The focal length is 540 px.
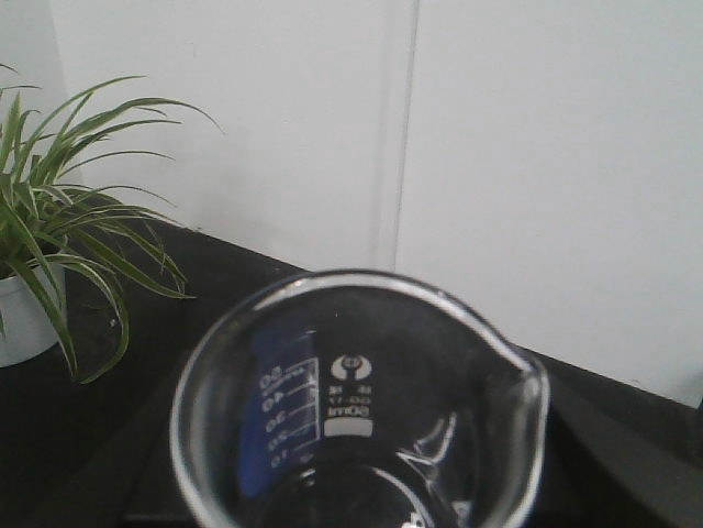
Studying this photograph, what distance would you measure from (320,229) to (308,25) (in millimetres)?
304

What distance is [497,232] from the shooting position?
72.1 centimetres

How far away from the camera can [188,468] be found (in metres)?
0.080

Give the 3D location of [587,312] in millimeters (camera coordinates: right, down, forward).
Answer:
(301, 87, 700)

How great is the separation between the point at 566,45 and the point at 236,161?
0.538m

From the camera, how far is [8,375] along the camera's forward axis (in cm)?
66.2

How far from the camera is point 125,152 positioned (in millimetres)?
1034

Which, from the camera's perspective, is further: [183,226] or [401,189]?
[183,226]

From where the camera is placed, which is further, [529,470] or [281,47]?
[281,47]

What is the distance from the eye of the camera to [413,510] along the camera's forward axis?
0.347ft

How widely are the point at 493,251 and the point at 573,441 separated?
2.194 feet

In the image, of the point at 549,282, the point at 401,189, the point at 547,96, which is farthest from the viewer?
the point at 401,189

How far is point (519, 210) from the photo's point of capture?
0.695m

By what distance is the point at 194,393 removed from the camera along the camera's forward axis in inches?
3.54

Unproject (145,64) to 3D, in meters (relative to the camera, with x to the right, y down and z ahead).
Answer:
(-0.355, -0.311, 0.941)

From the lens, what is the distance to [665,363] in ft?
2.209

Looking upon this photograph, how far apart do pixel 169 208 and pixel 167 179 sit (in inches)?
2.39

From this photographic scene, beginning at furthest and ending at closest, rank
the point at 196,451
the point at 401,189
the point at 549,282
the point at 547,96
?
the point at 401,189
the point at 549,282
the point at 547,96
the point at 196,451

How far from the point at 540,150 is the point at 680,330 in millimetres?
270

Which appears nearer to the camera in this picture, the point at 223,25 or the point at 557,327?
the point at 557,327

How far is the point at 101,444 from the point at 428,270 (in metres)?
0.472

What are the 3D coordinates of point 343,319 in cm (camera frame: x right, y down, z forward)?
(-0.2, 1.4, 10.4)

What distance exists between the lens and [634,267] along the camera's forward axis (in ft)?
2.130
